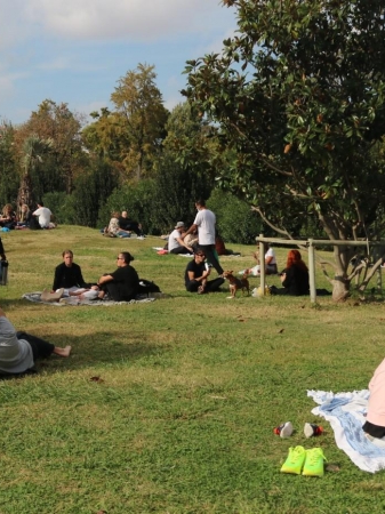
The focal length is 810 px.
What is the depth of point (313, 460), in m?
5.820
